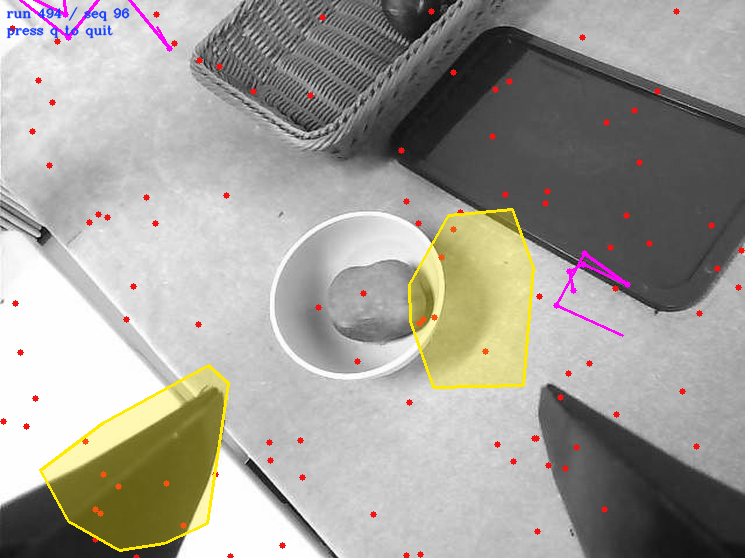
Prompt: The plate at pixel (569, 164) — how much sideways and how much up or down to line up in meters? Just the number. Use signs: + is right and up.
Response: 0.144, 0.007

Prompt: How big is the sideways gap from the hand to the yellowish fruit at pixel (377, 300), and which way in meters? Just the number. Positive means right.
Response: -0.003

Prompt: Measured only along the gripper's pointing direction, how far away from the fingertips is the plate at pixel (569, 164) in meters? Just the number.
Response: 0.304

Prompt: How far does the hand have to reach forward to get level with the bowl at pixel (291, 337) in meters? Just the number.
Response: 0.216

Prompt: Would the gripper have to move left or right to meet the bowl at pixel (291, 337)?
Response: left

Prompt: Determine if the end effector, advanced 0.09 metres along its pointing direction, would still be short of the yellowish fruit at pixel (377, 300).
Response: Yes.

